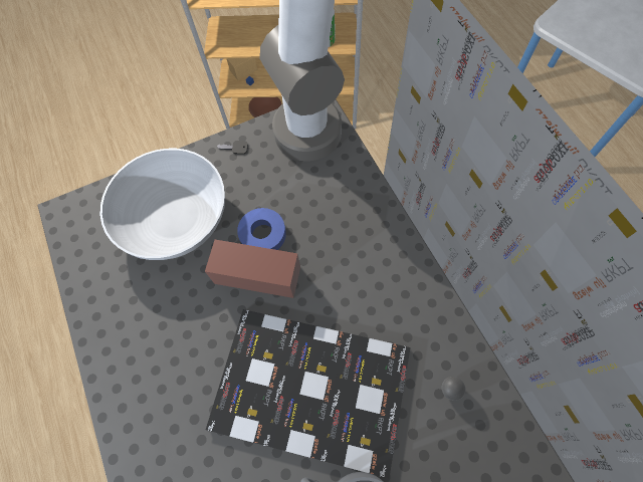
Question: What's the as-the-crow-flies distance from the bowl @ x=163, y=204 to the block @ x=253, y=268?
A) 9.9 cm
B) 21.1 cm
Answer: B

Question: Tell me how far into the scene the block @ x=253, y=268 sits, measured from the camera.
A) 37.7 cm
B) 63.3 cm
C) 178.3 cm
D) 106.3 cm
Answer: B

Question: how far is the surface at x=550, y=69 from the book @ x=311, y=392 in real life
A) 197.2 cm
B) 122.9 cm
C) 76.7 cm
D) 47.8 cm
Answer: A

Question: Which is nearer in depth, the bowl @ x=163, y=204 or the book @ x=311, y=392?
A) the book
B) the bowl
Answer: A

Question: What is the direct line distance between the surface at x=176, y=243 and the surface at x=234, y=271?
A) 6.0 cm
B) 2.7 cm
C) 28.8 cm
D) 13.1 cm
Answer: D

